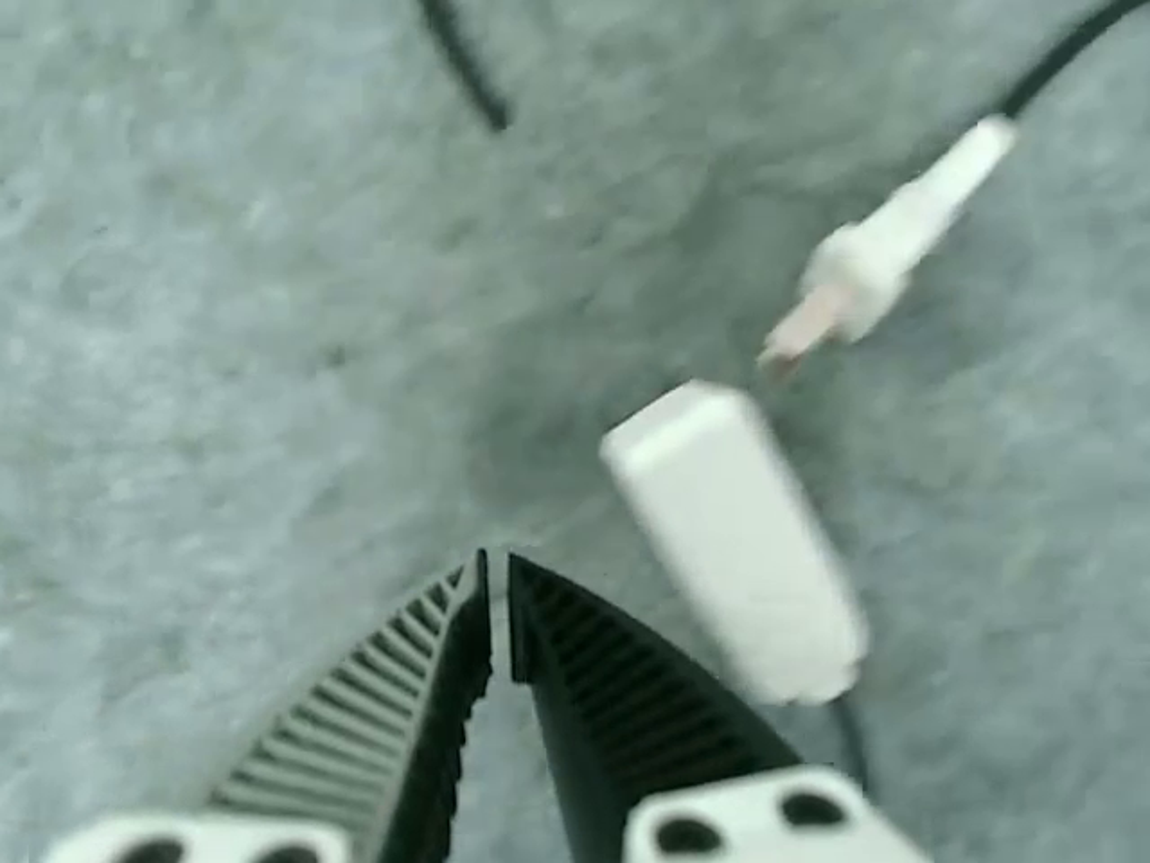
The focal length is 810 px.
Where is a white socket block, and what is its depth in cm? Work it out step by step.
Position in the image: (705, 477)
Endpoints: (660, 401), (835, 696)
Size in the image = √((835 − 660)² + (696 − 401)²) = 343 px
Actual size ≈ 5.7 cm
Distance from the camera = focal length × actual size / size in the image = 810 × 5.7 / 343 = 13.5 cm
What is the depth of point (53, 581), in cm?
14.7
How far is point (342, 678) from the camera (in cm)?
9.4
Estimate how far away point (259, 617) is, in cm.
15.0
